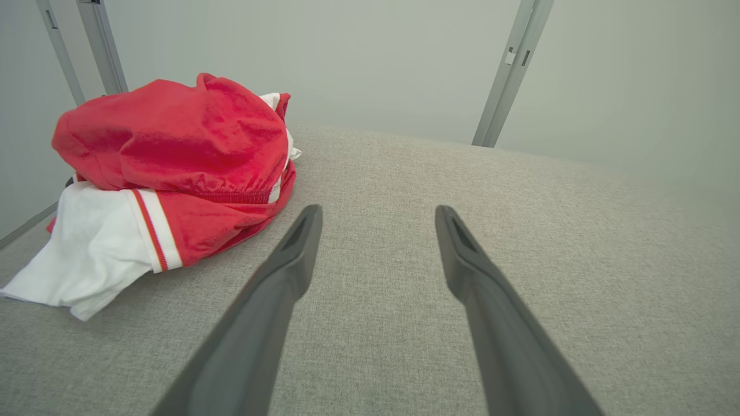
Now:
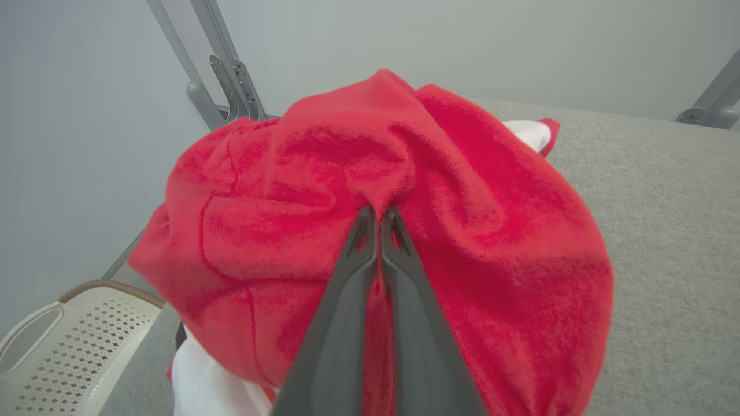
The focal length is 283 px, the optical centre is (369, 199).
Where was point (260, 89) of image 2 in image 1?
hidden
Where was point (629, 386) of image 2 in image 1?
[326, 212]
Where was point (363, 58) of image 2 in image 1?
hidden
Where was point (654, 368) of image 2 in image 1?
[342, 207]
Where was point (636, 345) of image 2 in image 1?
[336, 200]
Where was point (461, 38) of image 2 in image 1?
[317, 101]
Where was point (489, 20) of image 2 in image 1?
[334, 90]
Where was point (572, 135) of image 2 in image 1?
[343, 134]
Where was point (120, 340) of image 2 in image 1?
out of view
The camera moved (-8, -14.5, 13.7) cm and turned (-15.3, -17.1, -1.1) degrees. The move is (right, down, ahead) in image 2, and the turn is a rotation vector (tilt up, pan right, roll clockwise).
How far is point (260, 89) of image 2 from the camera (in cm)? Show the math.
Match in image 1: hidden, so can't triangulate
Depth by eye: about 64.9 cm
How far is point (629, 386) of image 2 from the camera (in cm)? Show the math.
Match in image 1: (326, 212)
Lens distortion: too large to triangulate
Depth by eye: about 12.2 cm
